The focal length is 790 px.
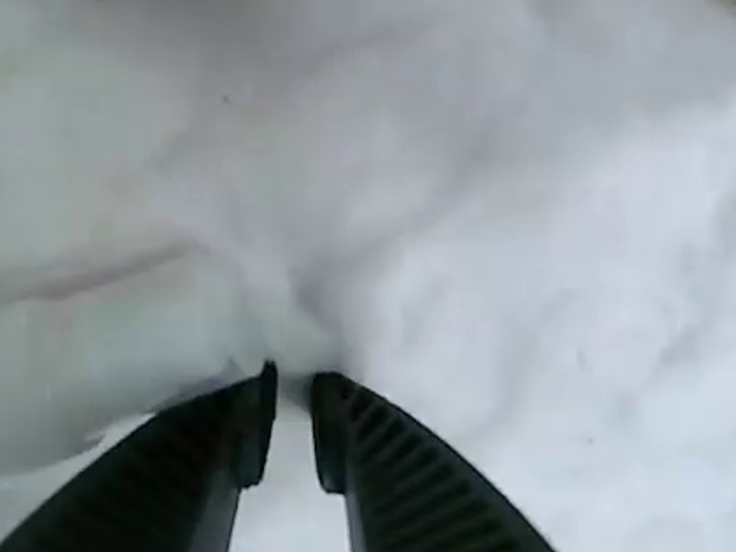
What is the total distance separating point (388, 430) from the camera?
0.384ft

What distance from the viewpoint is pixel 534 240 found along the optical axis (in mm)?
115

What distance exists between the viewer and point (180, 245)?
12.0cm

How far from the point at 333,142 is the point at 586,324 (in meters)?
0.047

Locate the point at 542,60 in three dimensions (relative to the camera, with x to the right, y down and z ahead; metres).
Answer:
(0.022, -0.027, 0.103)

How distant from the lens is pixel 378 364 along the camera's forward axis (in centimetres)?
12.8

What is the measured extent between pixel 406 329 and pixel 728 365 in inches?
1.99

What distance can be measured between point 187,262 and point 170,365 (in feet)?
0.058

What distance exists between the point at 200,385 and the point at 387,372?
0.101 feet

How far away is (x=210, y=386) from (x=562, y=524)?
0.229ft

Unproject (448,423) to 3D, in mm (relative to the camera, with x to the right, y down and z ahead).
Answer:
(14, 25, 133)

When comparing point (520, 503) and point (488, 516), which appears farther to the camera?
point (520, 503)

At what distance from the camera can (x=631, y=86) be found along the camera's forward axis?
105 mm

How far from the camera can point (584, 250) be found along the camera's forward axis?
11.5cm

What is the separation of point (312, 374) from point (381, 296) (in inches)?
0.80

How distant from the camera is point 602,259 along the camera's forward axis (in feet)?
0.381

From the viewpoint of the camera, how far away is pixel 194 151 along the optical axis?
4.38 inches

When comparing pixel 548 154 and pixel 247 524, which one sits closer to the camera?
pixel 548 154

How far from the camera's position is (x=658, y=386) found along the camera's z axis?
0.129 metres

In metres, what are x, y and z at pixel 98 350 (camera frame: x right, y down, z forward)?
(-0.043, 0.012, 0.125)
